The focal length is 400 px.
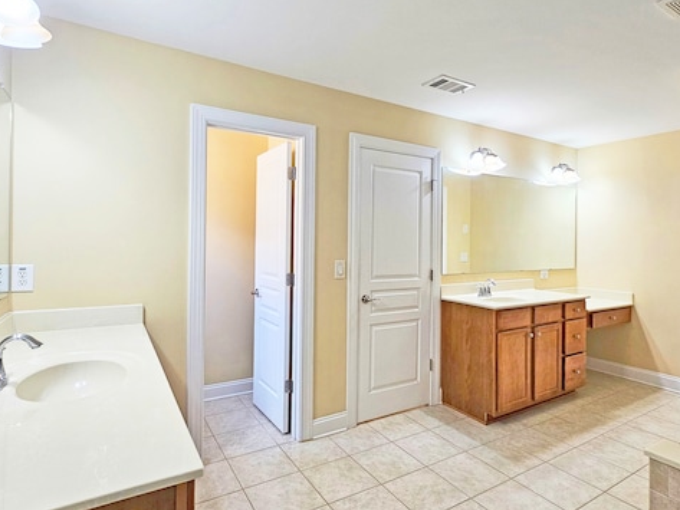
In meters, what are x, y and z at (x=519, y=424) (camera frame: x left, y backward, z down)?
(-1.29, -2.89, 1.20)

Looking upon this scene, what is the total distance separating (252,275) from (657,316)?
372cm

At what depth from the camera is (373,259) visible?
290 centimetres

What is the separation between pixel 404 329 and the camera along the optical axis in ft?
10.1

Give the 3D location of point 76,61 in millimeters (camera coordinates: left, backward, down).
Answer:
(1272, -1909, -944)

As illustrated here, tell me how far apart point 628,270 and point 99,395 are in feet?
14.4

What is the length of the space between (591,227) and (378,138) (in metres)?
2.76

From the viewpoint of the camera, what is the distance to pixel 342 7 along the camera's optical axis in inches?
68.5

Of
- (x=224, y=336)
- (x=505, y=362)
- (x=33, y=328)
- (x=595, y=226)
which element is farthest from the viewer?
(x=595, y=226)

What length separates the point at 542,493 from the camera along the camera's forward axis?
2118mm

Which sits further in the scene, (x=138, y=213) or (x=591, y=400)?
(x=591, y=400)

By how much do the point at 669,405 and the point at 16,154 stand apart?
15.3 feet

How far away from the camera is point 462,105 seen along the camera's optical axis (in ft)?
9.69

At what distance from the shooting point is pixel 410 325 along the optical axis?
3099mm

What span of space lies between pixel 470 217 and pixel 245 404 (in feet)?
8.00

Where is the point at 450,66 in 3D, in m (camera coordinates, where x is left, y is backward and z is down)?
(-0.66, -2.30, -1.13)

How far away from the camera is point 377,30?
193 cm

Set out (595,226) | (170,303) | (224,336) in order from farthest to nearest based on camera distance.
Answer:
(595,226)
(224,336)
(170,303)

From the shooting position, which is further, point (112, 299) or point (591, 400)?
point (591, 400)

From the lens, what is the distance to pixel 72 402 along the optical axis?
44.5 inches

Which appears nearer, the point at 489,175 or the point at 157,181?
the point at 157,181

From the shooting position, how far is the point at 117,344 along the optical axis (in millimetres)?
1707

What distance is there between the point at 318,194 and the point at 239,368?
5.85 ft
